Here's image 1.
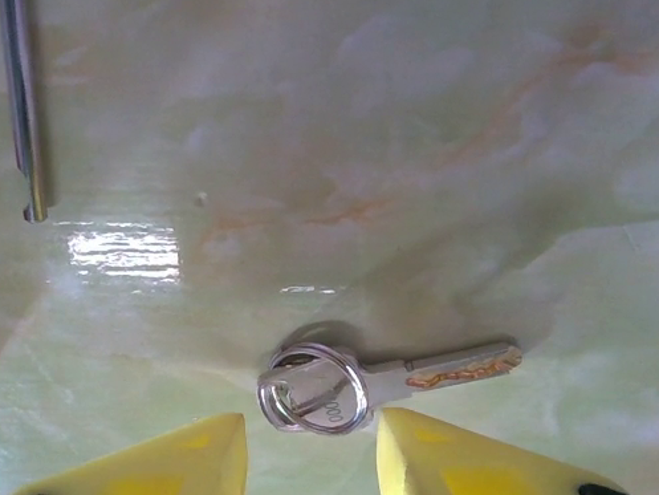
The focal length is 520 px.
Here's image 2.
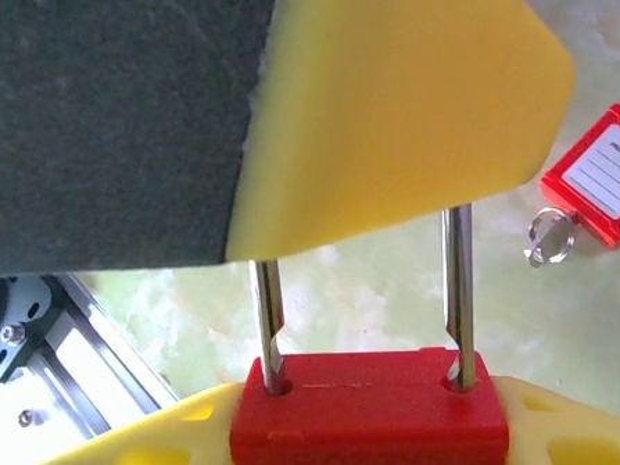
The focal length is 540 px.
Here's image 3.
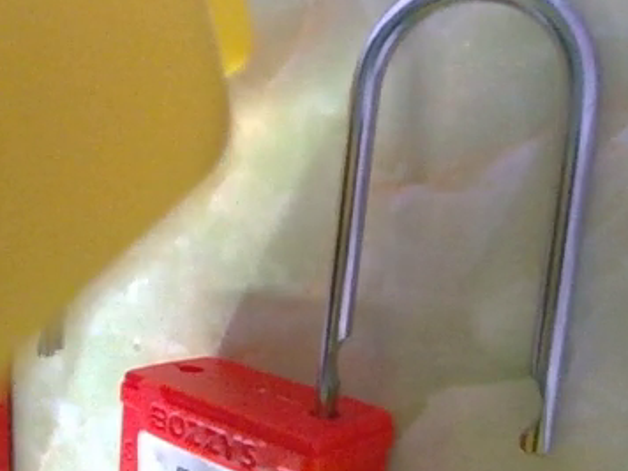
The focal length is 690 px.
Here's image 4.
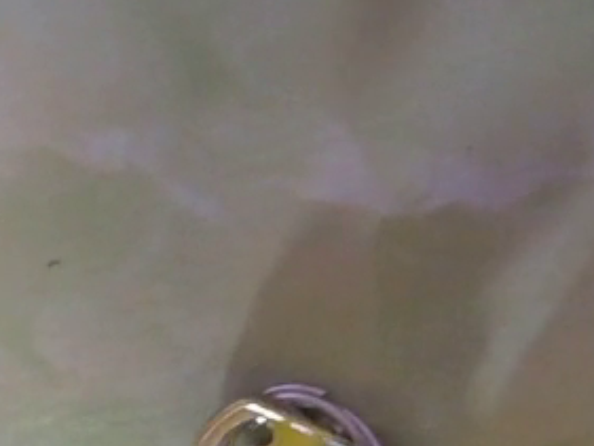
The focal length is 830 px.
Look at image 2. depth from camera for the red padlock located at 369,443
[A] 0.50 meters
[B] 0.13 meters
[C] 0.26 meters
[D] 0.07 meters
D
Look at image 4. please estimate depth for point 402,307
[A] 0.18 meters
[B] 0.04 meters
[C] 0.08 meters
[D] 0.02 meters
C
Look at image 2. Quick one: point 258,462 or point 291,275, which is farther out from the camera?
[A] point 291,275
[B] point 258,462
A
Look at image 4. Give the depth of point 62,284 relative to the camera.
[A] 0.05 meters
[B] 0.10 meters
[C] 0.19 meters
B
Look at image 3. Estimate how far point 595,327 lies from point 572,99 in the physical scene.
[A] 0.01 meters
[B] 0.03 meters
B
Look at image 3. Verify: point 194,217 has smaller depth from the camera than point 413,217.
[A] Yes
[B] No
B
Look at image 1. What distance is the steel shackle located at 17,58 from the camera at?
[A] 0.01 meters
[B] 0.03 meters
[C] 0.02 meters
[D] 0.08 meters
D
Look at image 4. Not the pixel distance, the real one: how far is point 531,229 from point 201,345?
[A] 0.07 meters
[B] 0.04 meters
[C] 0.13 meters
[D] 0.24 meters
B
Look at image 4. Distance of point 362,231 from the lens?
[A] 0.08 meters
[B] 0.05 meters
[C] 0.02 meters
A
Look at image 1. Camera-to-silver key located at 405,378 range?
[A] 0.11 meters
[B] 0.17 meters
A
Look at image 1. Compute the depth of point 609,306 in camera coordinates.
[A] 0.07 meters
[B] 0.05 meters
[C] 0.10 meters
C
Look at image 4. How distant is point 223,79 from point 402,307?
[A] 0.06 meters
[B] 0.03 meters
B
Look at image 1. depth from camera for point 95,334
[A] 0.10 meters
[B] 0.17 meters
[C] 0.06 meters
A
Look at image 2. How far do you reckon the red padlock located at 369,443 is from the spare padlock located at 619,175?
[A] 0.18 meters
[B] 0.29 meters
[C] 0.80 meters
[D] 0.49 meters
A
